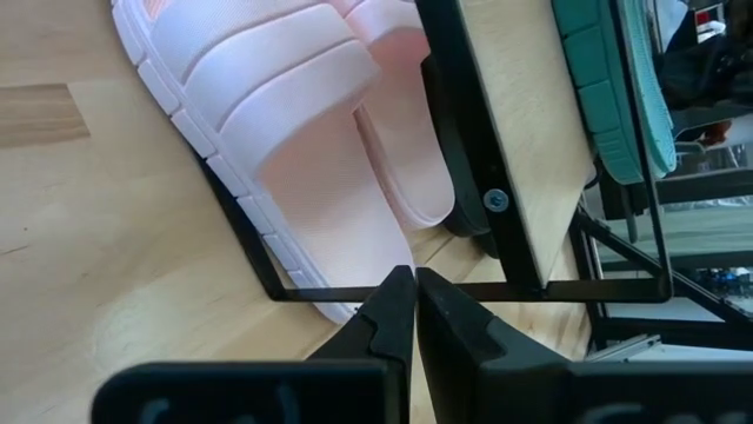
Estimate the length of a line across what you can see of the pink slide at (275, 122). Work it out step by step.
Actual size: about 10.3 cm
Endpoints: (214, 170), (368, 53)
Size in pixels = sqrt((368 - 214)^2 + (170 - 53)^2) = 193 px
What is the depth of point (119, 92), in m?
0.175
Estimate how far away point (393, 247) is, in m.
0.272
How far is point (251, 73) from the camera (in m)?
0.167
